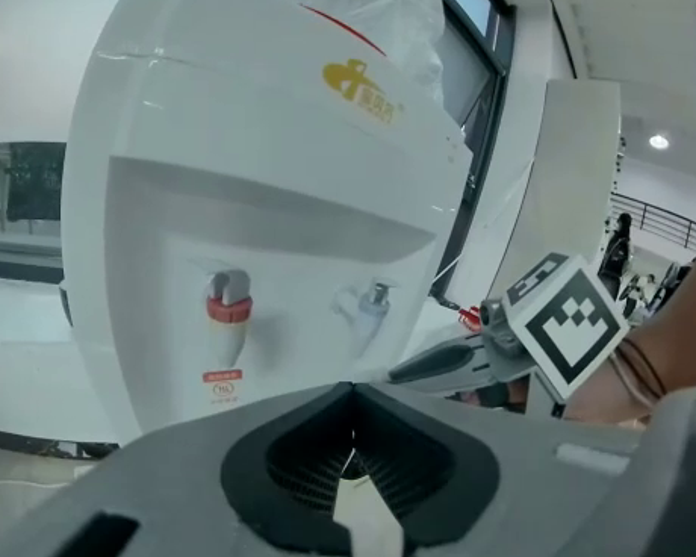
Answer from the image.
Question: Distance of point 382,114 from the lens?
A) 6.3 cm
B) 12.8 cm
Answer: B)

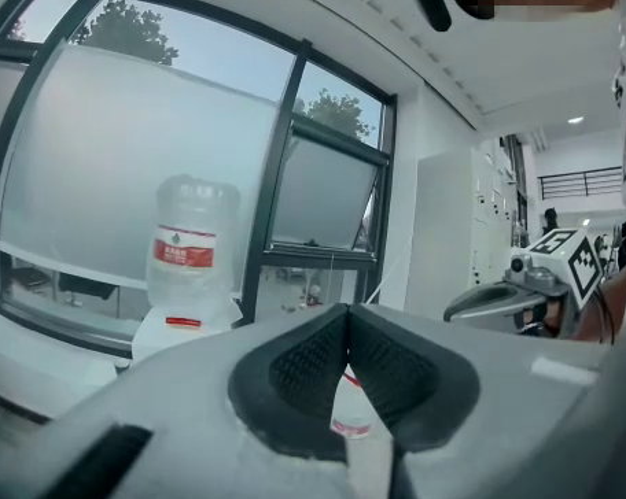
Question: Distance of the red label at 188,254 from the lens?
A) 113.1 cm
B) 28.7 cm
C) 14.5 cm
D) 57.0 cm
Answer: D)

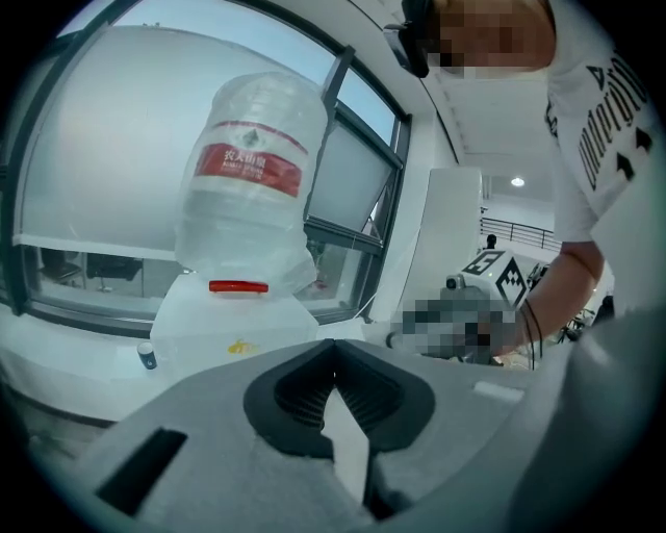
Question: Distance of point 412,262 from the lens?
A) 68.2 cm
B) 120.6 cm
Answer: B)

